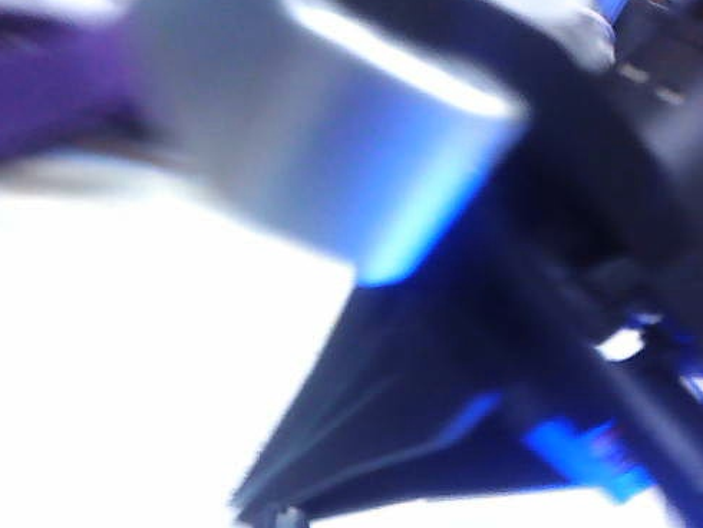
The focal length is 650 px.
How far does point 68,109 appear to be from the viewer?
254 millimetres

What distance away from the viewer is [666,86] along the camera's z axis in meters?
0.106

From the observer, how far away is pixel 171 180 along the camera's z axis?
1.002ft

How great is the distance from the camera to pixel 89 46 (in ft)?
0.817

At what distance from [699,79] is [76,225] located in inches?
9.39

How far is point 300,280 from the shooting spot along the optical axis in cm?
28.9

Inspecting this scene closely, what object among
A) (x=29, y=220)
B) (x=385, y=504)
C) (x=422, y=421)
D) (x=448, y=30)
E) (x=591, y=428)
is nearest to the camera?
(x=448, y=30)

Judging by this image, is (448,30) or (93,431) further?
(93,431)

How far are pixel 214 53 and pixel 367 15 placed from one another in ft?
0.058

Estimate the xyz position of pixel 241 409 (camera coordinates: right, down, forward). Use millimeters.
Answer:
(-41, 54, 243)

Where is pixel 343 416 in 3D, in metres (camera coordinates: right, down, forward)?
(-0.002, 0.032, 0.136)

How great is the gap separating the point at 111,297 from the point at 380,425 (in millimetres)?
162

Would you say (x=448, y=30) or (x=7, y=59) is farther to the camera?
(x=7, y=59)

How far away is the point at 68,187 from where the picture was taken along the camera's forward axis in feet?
0.931

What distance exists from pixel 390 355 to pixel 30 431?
0.148 meters

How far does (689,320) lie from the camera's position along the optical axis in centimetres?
9.6

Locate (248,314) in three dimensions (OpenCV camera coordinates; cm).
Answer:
(-4.2, 2.1, 26.8)

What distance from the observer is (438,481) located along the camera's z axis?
14.3 centimetres

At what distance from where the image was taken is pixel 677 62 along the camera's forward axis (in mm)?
108

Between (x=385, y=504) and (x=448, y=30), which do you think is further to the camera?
(x=385, y=504)

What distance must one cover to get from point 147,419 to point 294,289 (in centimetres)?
8.4

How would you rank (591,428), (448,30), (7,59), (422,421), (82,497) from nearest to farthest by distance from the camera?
(448,30)
(591,428)
(422,421)
(82,497)
(7,59)

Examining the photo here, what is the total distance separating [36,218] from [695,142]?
0.813 ft
